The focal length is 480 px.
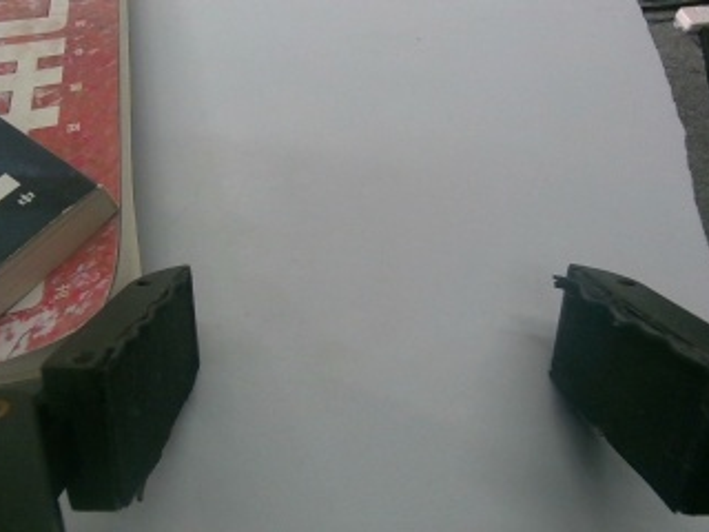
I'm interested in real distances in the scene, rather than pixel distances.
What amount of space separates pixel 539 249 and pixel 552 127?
1.74 inches

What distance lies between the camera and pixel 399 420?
9.9 centimetres

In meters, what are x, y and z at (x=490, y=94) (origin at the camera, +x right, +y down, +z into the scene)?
(0.042, -0.053, 0.149)

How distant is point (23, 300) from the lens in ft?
0.27

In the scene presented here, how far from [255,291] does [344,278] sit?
21 millimetres

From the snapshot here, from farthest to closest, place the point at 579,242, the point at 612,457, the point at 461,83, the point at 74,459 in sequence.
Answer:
the point at 461,83 → the point at 579,242 → the point at 612,457 → the point at 74,459

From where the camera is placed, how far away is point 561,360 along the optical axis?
0.10m

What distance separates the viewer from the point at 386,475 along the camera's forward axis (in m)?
0.09

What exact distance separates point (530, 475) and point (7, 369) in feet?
0.31

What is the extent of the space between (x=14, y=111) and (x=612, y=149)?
15.5 centimetres

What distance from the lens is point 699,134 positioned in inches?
41.40

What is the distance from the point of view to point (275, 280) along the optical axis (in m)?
0.11

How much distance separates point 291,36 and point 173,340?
12.3 cm

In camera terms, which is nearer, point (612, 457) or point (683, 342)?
point (683, 342)

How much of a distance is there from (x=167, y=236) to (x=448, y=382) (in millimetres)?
76

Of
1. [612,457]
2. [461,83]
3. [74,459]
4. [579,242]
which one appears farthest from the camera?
[461,83]

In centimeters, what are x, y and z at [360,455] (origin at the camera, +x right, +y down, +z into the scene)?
(0.1, 3.7, 9.5)

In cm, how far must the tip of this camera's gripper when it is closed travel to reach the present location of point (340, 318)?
1.0

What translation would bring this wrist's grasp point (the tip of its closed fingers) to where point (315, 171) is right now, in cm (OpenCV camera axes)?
(-1.5, -3.2, 1.9)

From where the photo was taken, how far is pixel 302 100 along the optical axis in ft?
0.48

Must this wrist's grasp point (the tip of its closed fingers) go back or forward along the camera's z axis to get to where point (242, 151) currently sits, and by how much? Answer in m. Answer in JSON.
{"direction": "forward", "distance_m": 0.022}

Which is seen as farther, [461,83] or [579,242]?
[461,83]

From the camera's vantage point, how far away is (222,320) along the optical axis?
0.11 metres

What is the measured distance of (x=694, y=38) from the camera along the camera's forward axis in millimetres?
1230

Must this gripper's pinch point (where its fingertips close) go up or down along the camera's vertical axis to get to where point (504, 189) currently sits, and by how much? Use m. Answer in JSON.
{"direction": "up", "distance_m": 0.027}

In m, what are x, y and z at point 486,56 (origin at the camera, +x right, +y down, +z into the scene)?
(0.043, -0.068, 0.159)

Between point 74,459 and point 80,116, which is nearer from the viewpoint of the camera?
point 74,459
